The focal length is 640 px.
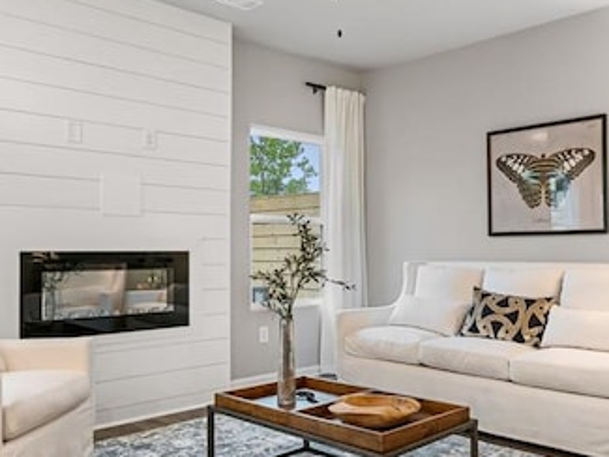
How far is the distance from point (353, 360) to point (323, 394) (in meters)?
1.30

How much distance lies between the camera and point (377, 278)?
559 cm

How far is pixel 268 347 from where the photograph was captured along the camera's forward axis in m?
5.10

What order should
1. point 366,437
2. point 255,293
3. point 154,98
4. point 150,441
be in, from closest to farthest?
point 366,437
point 150,441
point 154,98
point 255,293

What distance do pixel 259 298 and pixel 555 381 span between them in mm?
2580

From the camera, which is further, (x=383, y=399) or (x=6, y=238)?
(x=6, y=238)

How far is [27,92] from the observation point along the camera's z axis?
3847mm

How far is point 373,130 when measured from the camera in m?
5.63

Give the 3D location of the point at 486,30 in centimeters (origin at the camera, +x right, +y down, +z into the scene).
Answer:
(133, -144, 452)

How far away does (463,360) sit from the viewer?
11.7ft

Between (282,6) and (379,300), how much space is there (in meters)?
2.58

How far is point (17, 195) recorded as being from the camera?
3.81 m

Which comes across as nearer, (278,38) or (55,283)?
(55,283)

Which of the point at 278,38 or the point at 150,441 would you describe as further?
the point at 278,38

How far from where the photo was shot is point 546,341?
3489 mm

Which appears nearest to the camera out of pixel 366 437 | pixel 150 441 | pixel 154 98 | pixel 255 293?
pixel 366 437

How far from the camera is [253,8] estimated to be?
4338mm

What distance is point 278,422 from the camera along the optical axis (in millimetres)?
2591

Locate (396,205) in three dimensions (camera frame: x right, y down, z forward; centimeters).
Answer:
(80, -20, 541)

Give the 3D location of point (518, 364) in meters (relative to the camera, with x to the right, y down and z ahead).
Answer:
(1.16, 0.74, 3.29)

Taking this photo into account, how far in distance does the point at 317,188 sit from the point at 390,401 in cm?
316

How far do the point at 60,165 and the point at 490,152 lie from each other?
2.88 m

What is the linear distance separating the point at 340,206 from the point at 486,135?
1377mm
